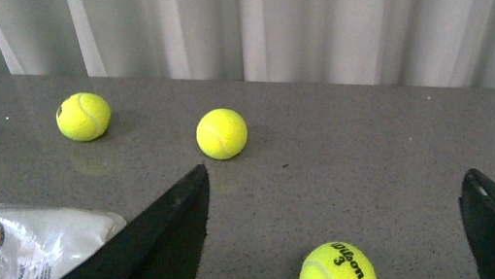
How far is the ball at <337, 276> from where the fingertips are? approx 26.0 centimetres
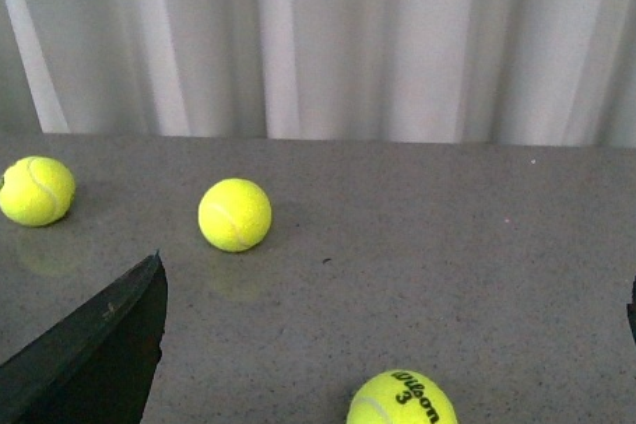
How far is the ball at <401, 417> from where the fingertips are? approx 25.9 centimetres
